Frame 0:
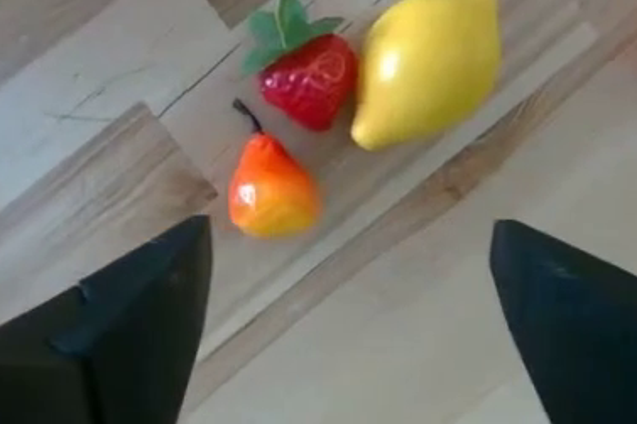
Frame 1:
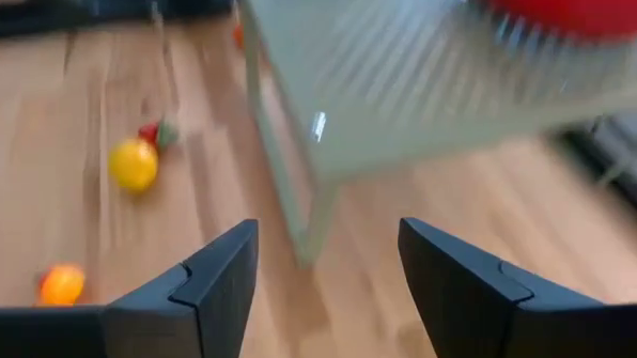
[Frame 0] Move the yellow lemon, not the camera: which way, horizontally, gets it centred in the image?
Left.

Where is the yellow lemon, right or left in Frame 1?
Left.

